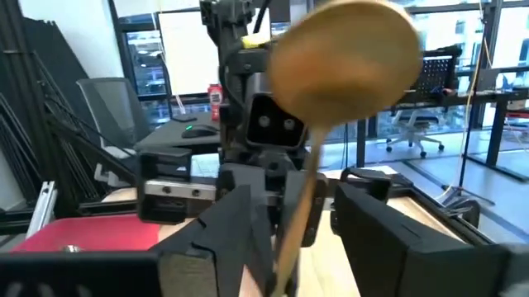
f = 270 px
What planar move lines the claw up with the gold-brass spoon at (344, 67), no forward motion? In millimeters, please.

right 15; up 50

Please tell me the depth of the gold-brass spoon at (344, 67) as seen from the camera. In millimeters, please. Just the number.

93

